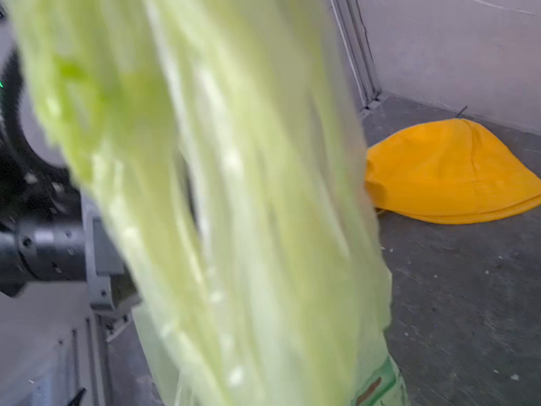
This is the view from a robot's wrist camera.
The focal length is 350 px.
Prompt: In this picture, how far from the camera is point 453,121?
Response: 528 mm.

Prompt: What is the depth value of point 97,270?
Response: 191 mm.

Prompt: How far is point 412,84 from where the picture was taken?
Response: 674 mm.

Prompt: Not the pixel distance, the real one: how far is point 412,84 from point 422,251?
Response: 368 mm.

